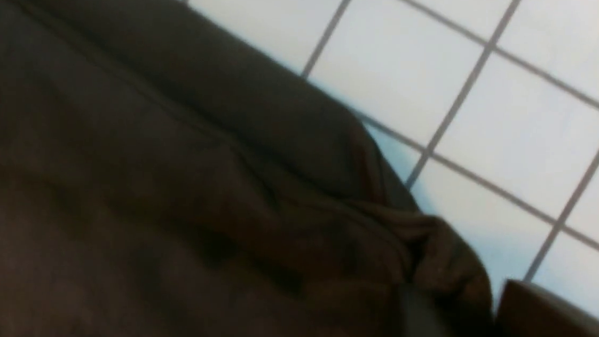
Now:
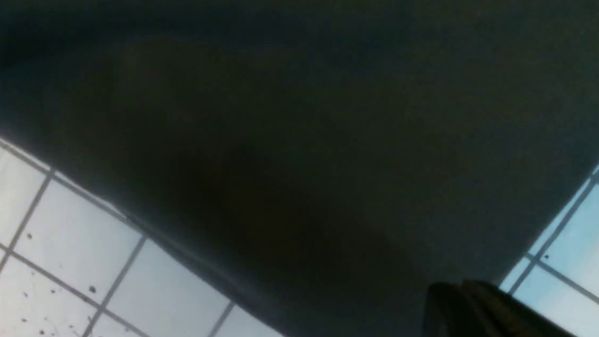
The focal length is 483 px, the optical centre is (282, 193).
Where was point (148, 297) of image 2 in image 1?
out of view
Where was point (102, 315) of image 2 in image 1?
out of view
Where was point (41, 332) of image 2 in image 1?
out of view
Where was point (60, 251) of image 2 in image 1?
out of view
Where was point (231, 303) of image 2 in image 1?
out of view
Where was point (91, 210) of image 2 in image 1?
out of view
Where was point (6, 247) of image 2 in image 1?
out of view
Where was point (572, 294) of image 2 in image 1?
out of view
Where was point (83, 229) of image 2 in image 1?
out of view
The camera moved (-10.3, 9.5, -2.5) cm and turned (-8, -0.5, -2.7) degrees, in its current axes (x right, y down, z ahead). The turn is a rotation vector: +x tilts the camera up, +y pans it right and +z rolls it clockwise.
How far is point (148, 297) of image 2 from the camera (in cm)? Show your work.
Same point in image 1: out of view, so can't triangulate
Depth by eye: about 22.1 cm
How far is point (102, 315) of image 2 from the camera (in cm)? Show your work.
Same point in image 1: out of view, so can't triangulate
Depth by eye: about 22.4 cm
